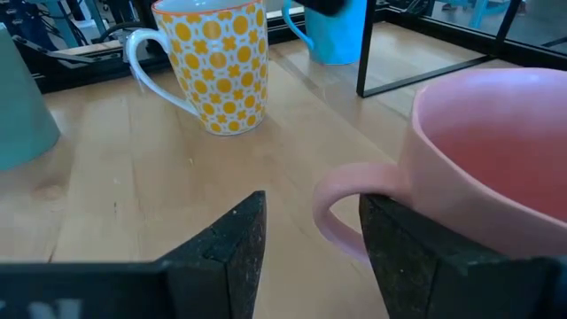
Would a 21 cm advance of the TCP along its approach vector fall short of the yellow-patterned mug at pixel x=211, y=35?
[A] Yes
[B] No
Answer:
[B] No
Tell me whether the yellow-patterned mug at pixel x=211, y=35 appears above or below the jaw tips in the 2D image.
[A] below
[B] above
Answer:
[B] above
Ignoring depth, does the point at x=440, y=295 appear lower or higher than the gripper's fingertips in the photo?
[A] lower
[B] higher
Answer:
[A] lower
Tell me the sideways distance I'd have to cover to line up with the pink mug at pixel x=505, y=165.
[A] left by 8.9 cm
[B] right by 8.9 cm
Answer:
[B] right by 8.9 cm
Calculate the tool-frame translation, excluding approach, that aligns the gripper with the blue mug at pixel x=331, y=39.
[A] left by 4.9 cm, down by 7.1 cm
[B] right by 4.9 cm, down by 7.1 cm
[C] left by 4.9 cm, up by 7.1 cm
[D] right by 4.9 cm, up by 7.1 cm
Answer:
[D] right by 4.9 cm, up by 7.1 cm
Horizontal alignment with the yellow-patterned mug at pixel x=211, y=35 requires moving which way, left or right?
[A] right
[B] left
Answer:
[B] left
